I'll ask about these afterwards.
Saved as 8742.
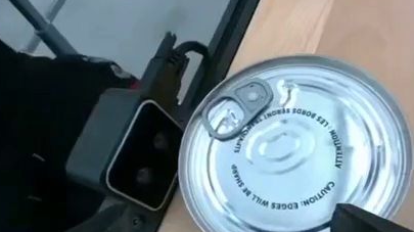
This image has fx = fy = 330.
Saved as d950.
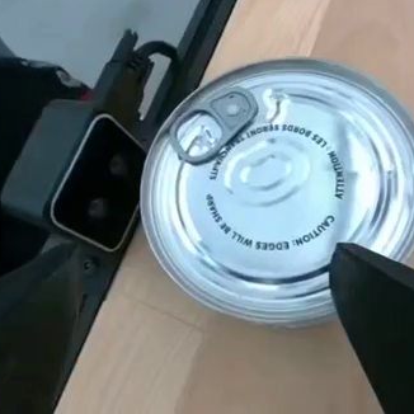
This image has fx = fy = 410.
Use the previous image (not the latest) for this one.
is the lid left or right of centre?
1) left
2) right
2)
